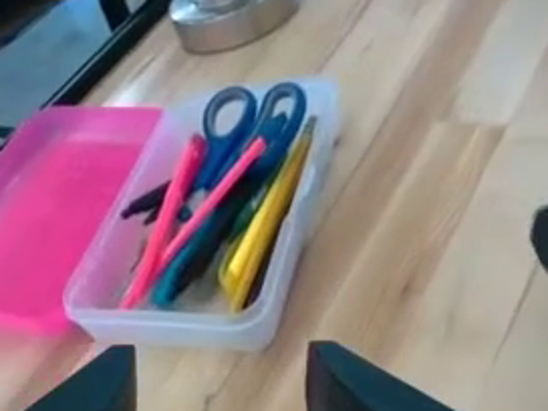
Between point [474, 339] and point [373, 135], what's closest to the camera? Point [474, 339].
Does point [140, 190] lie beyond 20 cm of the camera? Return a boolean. True
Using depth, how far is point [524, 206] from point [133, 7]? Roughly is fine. 53 cm.
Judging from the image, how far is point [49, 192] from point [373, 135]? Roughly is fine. 26 cm.
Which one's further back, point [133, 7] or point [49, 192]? Point [133, 7].
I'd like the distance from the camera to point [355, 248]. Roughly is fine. 39 cm.
